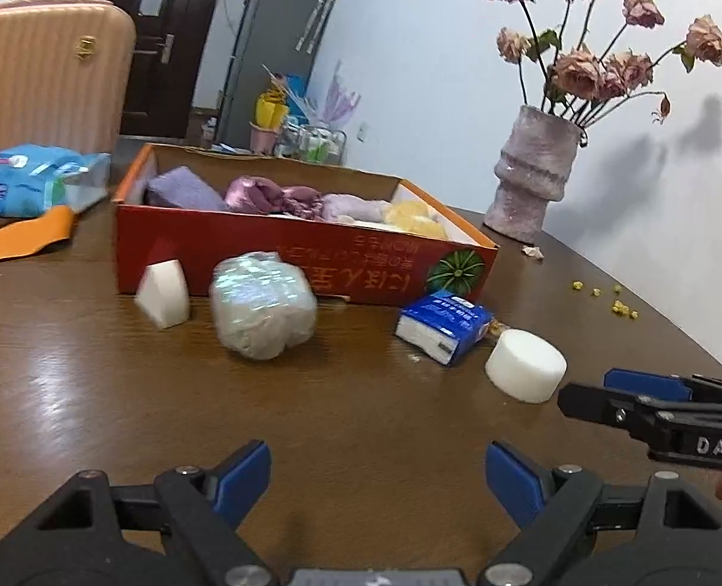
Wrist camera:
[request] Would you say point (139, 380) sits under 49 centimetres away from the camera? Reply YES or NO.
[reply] YES
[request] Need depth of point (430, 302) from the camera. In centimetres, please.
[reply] 36.0 centimetres
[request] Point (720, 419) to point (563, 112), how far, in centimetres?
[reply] 66.3 centimetres
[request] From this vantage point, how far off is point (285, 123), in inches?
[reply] 89.9 inches
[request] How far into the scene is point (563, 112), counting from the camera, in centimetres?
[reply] 66.1 centimetres
